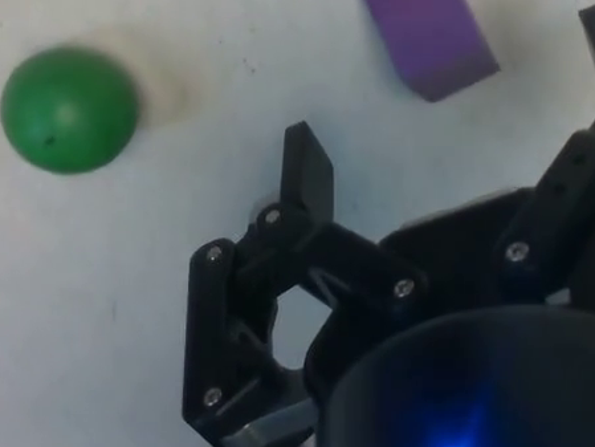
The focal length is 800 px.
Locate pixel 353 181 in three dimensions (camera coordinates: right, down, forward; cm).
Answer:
(2.3, -1.7, 32.4)

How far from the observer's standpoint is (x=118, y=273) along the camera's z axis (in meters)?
0.361

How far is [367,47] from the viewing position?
28.6 cm

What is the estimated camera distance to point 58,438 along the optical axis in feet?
1.433

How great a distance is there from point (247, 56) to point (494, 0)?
89 mm

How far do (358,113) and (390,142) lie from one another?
19mm

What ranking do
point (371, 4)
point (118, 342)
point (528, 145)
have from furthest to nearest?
point (118, 342) > point (528, 145) > point (371, 4)

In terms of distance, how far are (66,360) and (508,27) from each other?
257mm

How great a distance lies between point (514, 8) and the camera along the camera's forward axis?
0.904 feet

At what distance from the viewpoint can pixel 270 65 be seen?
0.293 metres

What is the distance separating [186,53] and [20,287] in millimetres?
144

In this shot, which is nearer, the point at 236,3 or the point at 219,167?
the point at 236,3

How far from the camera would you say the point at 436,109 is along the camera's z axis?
0.991 ft

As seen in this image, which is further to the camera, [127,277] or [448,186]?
[127,277]

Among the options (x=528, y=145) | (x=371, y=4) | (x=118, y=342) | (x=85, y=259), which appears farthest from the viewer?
(x=118, y=342)

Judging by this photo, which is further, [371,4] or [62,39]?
[62,39]

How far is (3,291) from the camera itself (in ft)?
1.211

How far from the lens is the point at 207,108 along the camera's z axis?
305 millimetres

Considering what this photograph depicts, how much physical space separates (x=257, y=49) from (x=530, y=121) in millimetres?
107

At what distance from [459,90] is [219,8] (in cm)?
9.1

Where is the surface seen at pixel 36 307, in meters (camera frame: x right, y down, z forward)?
(-0.118, 0.038, 0.375)

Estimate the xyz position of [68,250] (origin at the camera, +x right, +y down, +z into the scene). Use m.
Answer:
(-0.098, 0.011, 0.353)

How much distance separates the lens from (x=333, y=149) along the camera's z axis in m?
0.315
